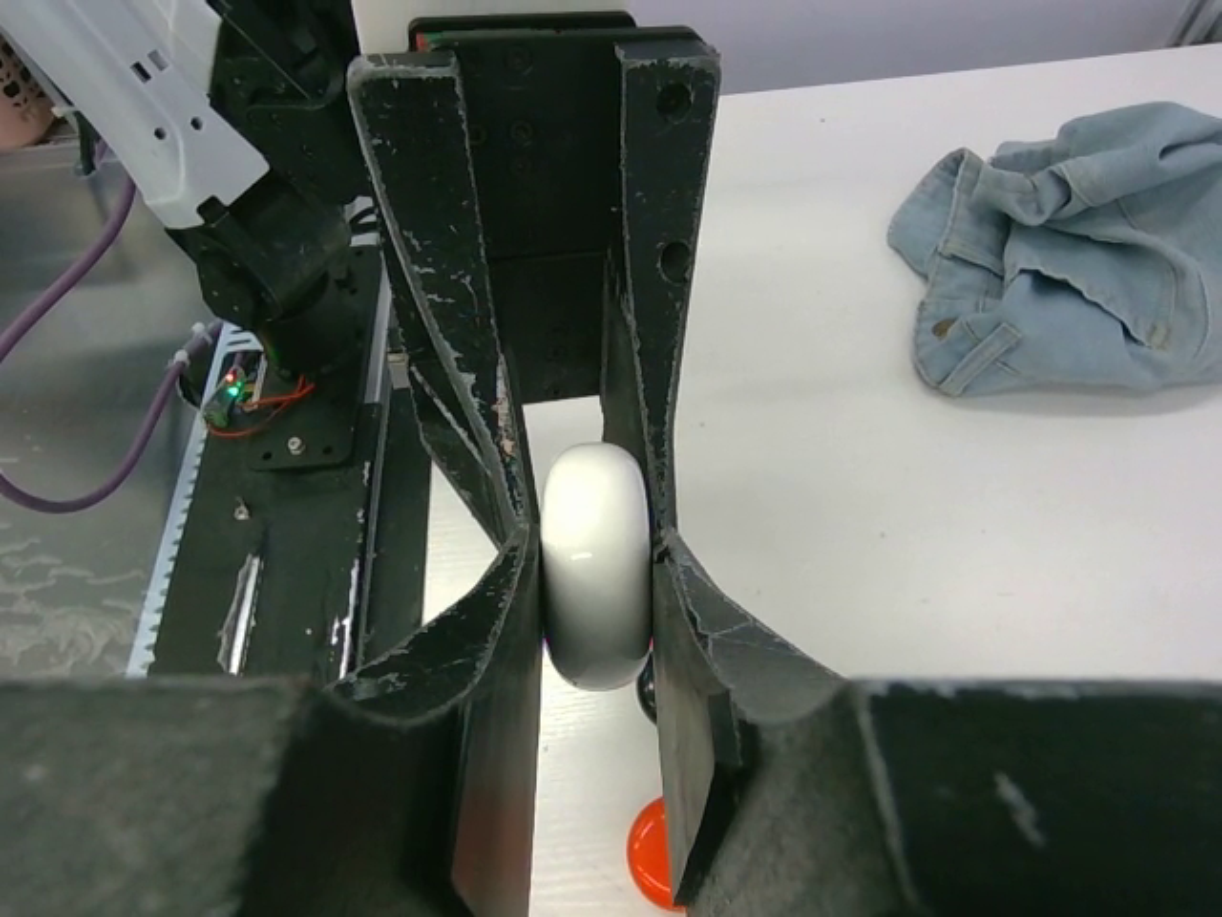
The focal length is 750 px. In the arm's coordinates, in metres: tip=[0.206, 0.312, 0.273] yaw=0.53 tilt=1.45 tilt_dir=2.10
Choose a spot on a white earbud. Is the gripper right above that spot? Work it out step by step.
White earbud: pixel (596, 507)
Spot straight below the gripper: (601, 545)
Error right in the image ≈ 0.000 m
Error up in the image ≈ -0.001 m
Image right, in the arm's axes = (cos(yaw), sin(yaw)) = (cos(0.53), sin(0.53)) = (0.863, 0.506)
Image up, in the arm's axes = (-sin(yaw), cos(yaw)) = (-0.506, 0.863)
Move = error right × image right + error up × image up = 0.000 × (0.863, 0.506) + (-0.001) × (-0.506, 0.863) = (0.001, -0.001) m
Target = tip + move = (0.206, 0.312) + (0.001, -0.001) = (0.207, 0.311) m
Length of the move = √(0.001² + (-0.001)²) = 0.001 m
Lined up (within 0.02 m)? 0.001 < 0.02, so yes
